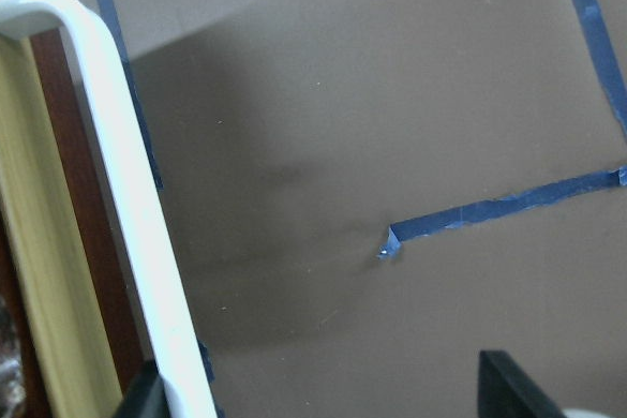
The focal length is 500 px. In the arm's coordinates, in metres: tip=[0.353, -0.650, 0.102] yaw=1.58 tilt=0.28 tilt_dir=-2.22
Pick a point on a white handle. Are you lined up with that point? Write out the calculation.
White handle: at (25, 13)
Spot straight below the gripper: (353, 305)
Error right in the picture: about -0.085 m
Error up in the picture: about 0.113 m
Picture right, in the arm's axes = (cos(yaw), sin(yaw)) = (cos(1.58), sin(1.58)) = (-0.009, 1.000)
Picture up, in the arm's axes = (-sin(yaw), cos(yaw)) = (-1.000, -0.009)
Move = error right * picture right + error up * picture up = -0.085 * (-0.009, 1.000) + 0.113 * (-1.000, -0.009) = (-0.112, -0.086) m
New position = tip + move = (0.353, -0.650) + (-0.112, -0.086) = (0.241, -0.736) m
Distance to move = sqrt((-0.112)^2 + (-0.086)^2) = 0.141 m
Lined up (within 0.02 m)? 0.141 >= 0.02, so no
